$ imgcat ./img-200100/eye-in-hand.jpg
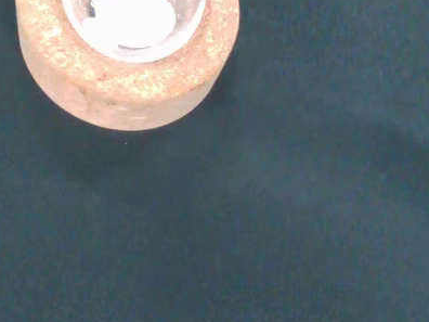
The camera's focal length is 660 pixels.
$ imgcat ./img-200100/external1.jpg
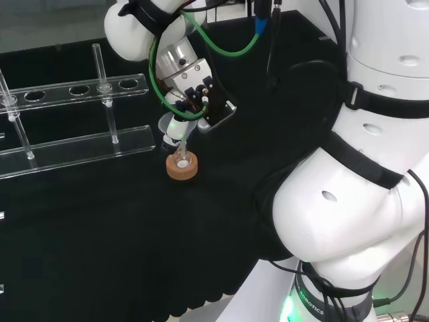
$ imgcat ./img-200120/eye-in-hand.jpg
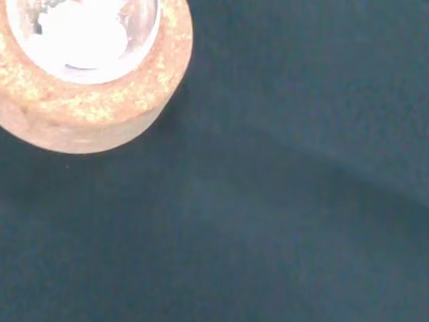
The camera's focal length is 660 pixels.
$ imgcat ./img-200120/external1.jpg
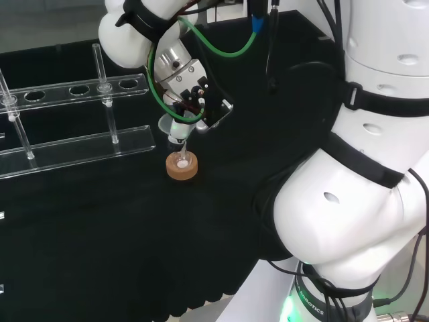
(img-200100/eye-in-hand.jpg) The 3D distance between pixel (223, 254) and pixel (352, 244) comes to 5 centimeters.
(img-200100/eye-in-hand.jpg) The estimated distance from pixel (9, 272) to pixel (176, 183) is 7 centimeters.
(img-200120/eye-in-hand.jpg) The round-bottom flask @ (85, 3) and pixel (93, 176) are 6 centimeters apart.
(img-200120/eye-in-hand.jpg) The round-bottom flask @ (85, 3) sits 21 centimeters from the camera.
